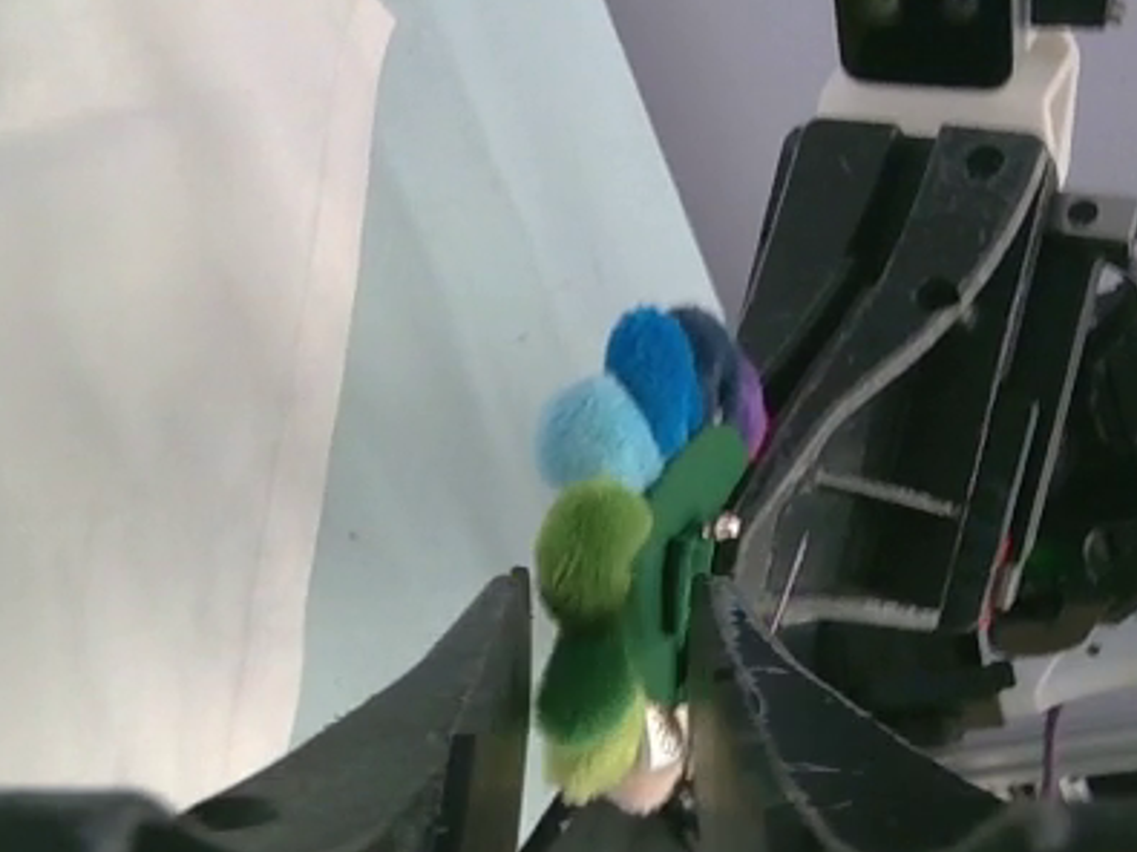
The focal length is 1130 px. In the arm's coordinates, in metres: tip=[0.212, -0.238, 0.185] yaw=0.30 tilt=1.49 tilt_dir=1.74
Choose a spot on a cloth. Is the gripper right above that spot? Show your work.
Cloth: pixel (30, 84)
Where the gripper would land: (606, 599)
Error right in the picture ~ -0.022 m
Error up in the picture ~ 0.188 m
Picture right, in the arm's axes = (cos(yaw), sin(yaw)) = (cos(0.30), sin(0.30)) = (0.955, 0.296)
Picture up, in the arm's axes = (-sin(yaw), cos(yaw)) = (-0.296, 0.955)
Move = error right * picture right + error up * picture up = -0.022 * (0.955, 0.296) + 0.188 * (-0.296, 0.955) = (-0.077, 0.173) m
New position = tip + move = (0.212, -0.238) + (-0.077, 0.173) = (0.135, -0.065) m
Distance to move = sqrt((-0.077)**2 + 0.173**2) = 0.189 m
Lined up (within 0.02 m)? 0.189 >= 0.02, so no
